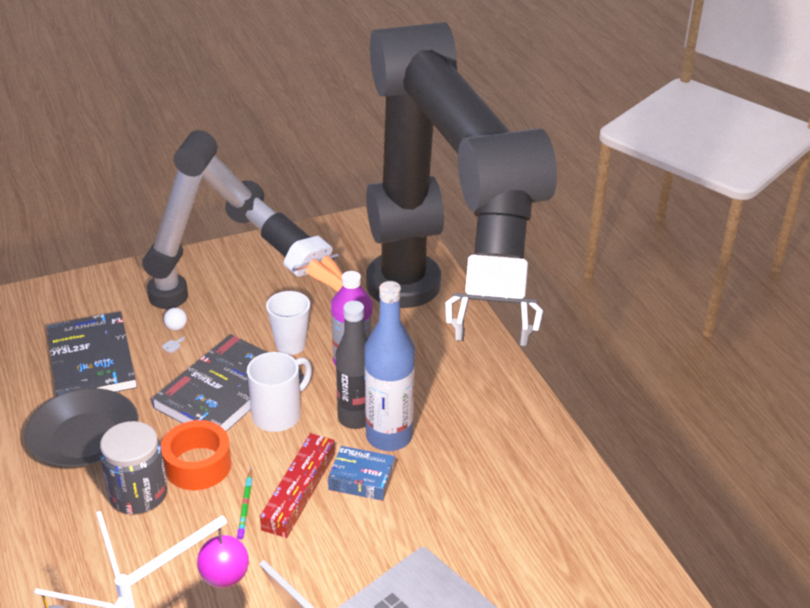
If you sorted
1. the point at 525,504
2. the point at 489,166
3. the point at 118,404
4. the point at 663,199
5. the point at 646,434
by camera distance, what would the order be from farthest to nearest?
the point at 663,199
the point at 646,434
the point at 118,404
the point at 525,504
the point at 489,166

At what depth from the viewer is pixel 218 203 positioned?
3.589 metres

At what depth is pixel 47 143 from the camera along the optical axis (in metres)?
3.847

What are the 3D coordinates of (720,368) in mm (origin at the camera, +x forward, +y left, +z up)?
(3033, -805, -165)

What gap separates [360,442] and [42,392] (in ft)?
1.798

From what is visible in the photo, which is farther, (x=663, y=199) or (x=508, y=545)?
(x=663, y=199)

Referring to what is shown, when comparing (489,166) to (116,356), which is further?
(116,356)

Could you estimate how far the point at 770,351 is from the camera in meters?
3.087

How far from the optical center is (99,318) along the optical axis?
2.116 m

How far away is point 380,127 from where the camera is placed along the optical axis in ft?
12.983

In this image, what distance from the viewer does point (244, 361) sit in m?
2.024

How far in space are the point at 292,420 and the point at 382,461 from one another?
0.182 metres

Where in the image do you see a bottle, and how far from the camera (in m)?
(389, 377), 1.795 m

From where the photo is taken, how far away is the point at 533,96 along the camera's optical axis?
4133mm

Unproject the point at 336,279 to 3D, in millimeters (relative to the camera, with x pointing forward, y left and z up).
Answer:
(2068, 120, 42)

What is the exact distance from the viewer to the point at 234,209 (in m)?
2.137

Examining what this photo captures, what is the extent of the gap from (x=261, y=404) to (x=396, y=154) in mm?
474

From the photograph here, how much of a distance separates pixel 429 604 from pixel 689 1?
368.3cm

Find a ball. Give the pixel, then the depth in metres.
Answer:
[223,561], 1.497 metres
